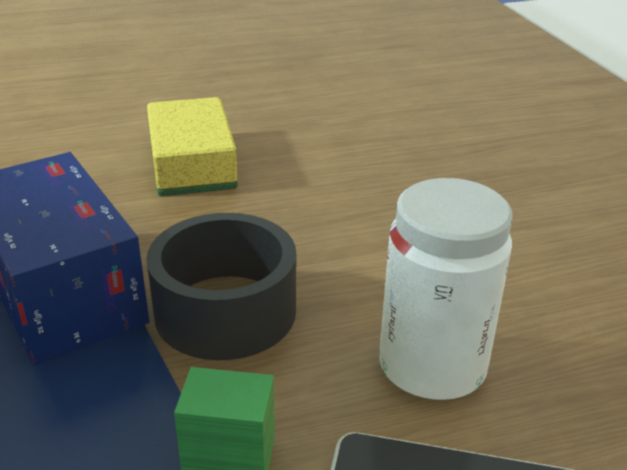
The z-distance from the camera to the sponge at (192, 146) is 63 centimetres.
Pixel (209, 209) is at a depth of 62 centimetres.
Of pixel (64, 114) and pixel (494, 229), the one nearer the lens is pixel (494, 229).
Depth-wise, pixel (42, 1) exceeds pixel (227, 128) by 39 centimetres.
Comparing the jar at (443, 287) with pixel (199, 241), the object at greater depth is pixel (199, 241).
